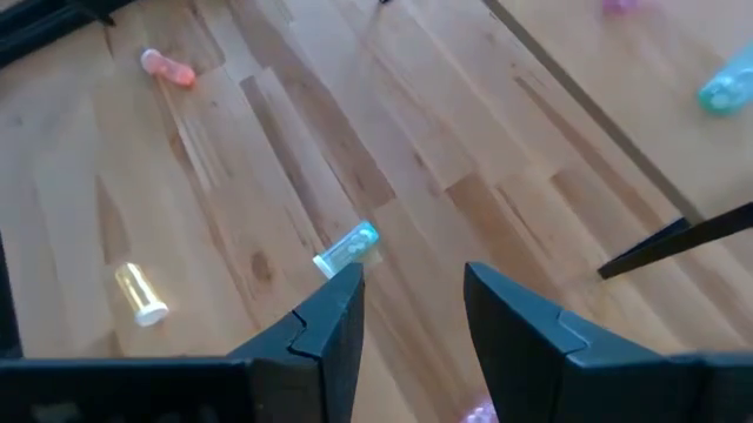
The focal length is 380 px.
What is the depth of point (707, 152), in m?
0.214
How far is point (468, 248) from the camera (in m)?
0.363
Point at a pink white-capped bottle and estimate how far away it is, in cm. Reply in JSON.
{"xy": [158, 65], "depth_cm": 46.7}
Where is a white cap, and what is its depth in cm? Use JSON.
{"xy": [155, 310], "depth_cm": 36.4}
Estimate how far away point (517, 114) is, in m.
0.403
